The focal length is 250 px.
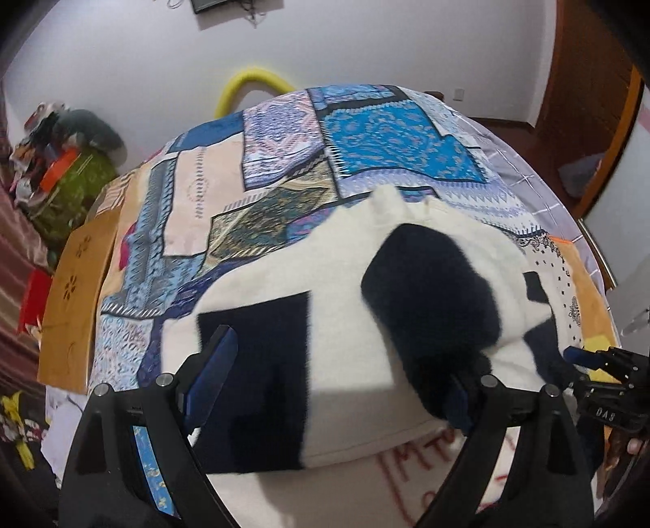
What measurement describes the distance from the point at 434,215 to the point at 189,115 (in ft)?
4.661

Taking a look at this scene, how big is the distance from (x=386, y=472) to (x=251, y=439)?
3.73 inches

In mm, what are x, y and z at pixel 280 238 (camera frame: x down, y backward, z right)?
(-29, -301, -55)

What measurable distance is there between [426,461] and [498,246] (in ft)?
0.734

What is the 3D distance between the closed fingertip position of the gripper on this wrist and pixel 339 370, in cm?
5.2

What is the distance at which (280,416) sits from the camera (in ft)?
0.488

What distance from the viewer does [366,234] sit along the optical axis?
0.728ft

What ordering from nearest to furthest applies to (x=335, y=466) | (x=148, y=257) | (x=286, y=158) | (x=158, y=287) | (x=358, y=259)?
1. (x=335, y=466)
2. (x=358, y=259)
3. (x=158, y=287)
4. (x=148, y=257)
5. (x=286, y=158)

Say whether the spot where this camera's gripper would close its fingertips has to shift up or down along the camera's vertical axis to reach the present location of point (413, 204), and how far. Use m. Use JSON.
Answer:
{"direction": "up", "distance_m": 0.096}

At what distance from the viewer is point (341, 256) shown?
217 millimetres

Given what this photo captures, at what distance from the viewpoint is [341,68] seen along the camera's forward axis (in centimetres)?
104.3

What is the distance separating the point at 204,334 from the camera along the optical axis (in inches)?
7.52

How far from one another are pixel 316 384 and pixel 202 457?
0.355 feet

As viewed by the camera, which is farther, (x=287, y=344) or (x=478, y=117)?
(x=478, y=117)

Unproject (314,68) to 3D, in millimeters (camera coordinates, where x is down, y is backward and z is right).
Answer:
(-1014, -1020, -62)

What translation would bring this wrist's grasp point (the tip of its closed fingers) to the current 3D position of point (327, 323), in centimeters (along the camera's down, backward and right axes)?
(1.0, -5.1, 0.1)

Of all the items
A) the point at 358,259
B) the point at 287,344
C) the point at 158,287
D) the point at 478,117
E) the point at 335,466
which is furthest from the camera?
the point at 478,117

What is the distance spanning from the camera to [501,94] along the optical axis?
1.189m

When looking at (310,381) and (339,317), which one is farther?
(339,317)

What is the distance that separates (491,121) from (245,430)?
2198mm

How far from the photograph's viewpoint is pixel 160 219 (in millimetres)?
411

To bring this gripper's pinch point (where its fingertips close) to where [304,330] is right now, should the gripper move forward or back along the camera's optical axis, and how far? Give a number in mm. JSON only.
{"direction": "forward", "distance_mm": 52}

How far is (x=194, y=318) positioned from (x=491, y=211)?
405 mm

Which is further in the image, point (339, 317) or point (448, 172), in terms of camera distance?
point (448, 172)

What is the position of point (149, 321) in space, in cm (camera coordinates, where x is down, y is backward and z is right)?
(8.5, -28.5, -25.2)

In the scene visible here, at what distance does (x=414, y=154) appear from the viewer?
38.6 centimetres

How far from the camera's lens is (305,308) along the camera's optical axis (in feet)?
0.623
